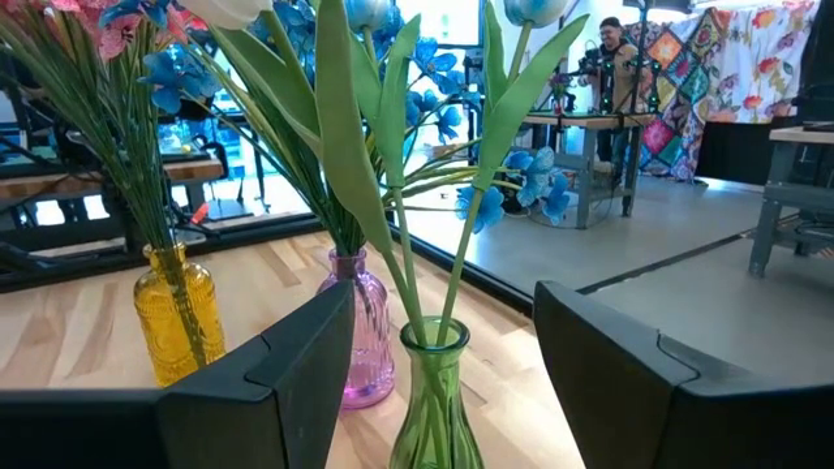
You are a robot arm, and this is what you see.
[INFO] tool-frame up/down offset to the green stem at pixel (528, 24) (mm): 79 up
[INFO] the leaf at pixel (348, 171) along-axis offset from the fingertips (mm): 50
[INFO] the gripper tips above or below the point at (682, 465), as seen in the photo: above
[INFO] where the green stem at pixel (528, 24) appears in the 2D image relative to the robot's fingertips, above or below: above
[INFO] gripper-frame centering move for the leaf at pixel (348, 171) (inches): 1.3 left, then 0.9 up
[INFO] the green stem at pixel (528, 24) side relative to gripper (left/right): right
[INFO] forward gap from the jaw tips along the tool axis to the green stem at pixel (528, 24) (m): 0.139
